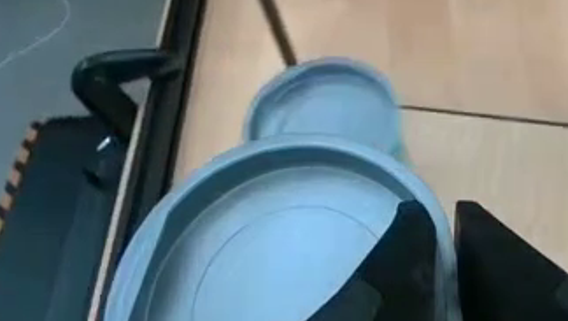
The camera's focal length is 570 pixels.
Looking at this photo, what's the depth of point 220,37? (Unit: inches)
17.7 inches
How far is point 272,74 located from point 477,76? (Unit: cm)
14.7 centimetres
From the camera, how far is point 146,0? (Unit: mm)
1753 millimetres
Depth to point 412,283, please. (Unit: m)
0.071 metres
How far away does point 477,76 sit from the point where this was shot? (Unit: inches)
14.7 inches
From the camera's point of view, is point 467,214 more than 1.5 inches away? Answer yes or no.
Yes
